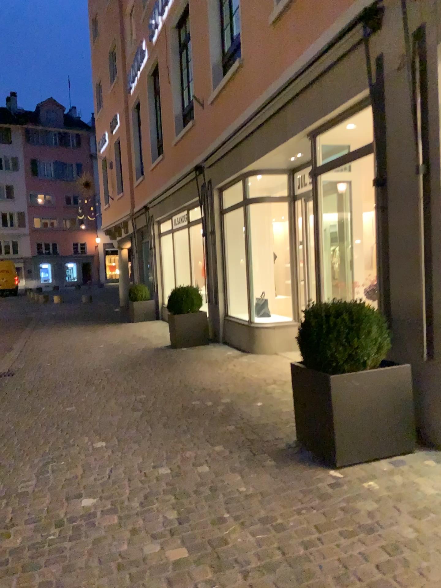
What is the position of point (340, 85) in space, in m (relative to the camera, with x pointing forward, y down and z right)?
(4.19, -1.74, 1.04)

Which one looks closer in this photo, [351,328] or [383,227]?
[351,328]

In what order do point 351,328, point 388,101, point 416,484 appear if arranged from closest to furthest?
point 416,484 < point 351,328 < point 388,101

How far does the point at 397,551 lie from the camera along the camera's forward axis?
2156 millimetres

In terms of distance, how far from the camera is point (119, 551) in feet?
7.62

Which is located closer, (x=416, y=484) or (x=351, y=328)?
(x=416, y=484)

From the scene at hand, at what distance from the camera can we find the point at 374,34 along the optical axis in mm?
3682

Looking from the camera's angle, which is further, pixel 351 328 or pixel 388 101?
pixel 388 101

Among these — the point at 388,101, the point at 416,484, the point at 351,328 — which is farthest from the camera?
the point at 388,101

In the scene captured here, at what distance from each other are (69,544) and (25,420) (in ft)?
8.26

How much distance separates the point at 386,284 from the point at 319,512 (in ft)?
5.91

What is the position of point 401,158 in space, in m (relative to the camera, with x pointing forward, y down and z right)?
(3.41, -0.90, 1.28)

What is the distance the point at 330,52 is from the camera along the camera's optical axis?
4297 millimetres

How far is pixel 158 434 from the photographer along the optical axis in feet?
13.0

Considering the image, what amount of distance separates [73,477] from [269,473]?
1.31m

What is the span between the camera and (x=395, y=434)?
3.20m

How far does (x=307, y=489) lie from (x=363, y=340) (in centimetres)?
100

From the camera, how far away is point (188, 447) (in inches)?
142

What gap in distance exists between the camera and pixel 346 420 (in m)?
3.10

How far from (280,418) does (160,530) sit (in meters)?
1.79

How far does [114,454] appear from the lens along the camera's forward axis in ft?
11.8

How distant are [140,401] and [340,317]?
2.54m

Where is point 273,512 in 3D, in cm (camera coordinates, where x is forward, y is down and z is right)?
(260, 120, 29)
